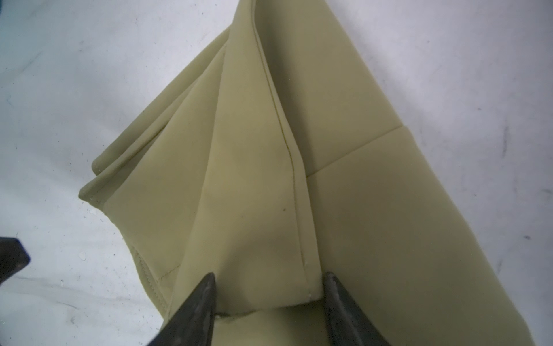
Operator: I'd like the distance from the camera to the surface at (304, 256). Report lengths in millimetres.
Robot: Maybe 97 millimetres.
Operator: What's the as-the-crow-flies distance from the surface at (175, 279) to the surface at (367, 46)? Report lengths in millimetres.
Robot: That's roughly 192 millimetres.
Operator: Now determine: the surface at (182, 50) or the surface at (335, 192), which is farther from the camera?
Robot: I think the surface at (182, 50).
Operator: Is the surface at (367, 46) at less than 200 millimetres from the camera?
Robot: Yep.
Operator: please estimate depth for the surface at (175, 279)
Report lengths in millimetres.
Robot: I'd estimate 141 millimetres.
